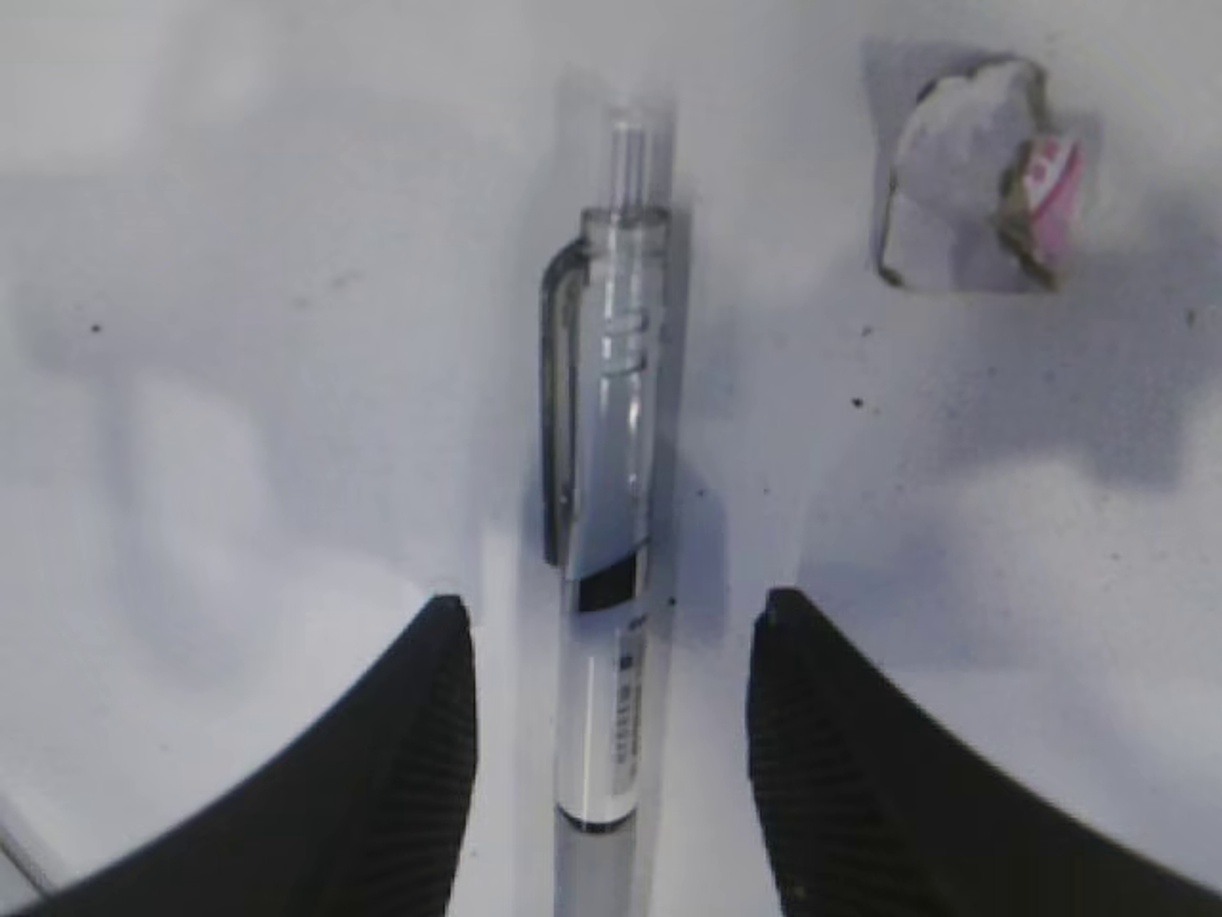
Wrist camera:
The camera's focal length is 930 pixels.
| the white-and-grey pen measured length | 10 cm. |
